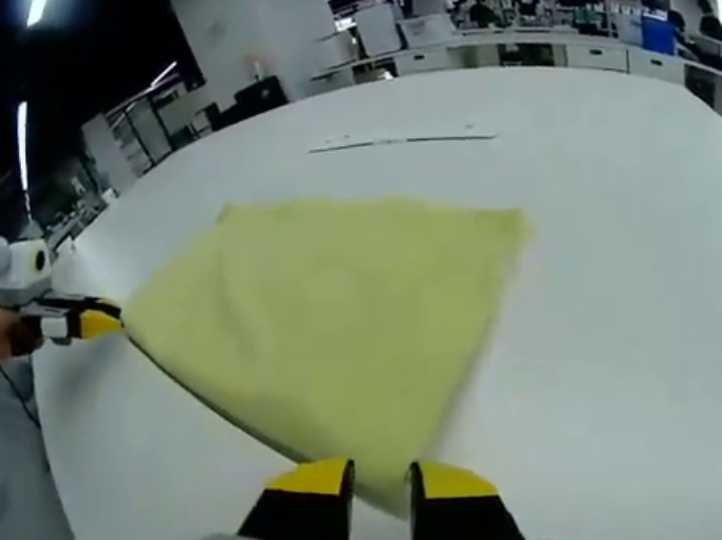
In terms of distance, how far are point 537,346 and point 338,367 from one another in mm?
108

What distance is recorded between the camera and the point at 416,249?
235 mm

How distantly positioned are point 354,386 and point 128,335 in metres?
0.277

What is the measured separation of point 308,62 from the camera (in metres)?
2.445

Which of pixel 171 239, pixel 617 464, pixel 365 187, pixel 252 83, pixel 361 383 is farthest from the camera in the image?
pixel 252 83

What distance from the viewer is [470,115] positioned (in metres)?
0.449

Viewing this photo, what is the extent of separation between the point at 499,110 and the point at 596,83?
0.323m

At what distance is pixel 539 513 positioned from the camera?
92 mm

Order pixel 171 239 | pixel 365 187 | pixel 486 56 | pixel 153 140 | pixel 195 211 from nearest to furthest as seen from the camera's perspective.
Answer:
pixel 365 187 → pixel 171 239 → pixel 195 211 → pixel 486 56 → pixel 153 140

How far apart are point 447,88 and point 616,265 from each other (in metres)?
0.611

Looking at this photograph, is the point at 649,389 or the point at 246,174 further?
the point at 246,174

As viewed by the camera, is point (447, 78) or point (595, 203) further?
point (447, 78)

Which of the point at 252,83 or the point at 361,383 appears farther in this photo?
the point at 252,83

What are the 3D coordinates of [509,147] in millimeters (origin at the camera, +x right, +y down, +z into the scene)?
(163, -141, 334)

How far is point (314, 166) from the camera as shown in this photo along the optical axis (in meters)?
0.458

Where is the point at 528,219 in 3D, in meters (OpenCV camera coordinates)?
(0.125, -0.041, 0.230)

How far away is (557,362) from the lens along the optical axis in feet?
0.463

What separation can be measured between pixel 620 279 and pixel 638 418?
92mm

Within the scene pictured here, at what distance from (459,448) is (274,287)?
0.595 ft

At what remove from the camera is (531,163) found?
0.968 ft

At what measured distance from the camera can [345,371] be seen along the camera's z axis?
6.97 inches

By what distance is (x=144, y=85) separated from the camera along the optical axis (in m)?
4.122

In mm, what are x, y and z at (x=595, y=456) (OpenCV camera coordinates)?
(99, 76, 100)
